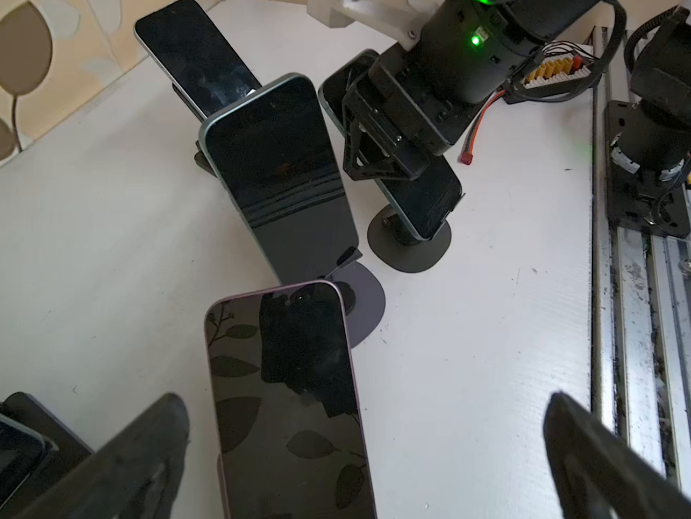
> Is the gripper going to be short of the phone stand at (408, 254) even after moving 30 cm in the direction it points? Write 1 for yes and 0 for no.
0
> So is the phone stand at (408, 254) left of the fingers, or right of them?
Confirmed: right.
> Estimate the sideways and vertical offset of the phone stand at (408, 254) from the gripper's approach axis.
The gripper should go 4.1 cm to the right and 11.1 cm down.
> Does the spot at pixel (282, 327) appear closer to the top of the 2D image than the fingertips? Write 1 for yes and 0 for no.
1.
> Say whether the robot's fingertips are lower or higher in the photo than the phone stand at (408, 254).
The robot's fingertips are lower in the photo.
